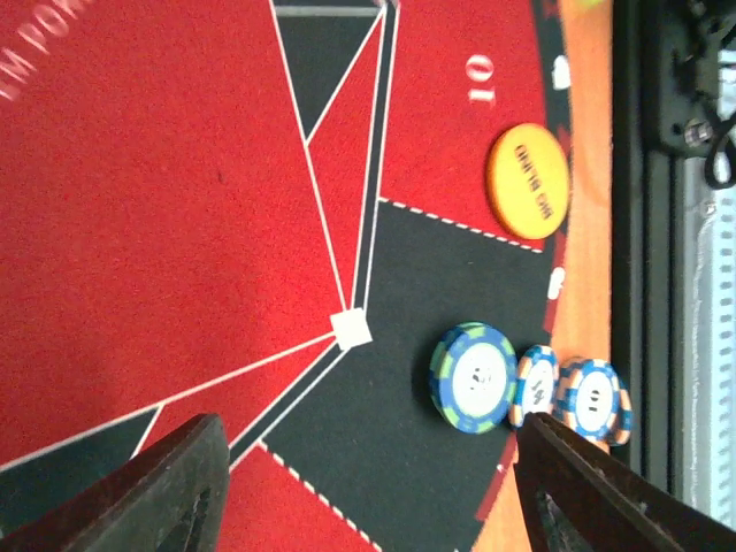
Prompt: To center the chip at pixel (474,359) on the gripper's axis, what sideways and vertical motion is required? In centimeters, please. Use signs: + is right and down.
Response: (3.8, 2.5)

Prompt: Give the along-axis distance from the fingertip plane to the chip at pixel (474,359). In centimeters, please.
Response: 6.7

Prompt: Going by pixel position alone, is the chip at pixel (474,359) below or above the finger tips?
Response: above

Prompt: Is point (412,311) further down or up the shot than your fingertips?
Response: up

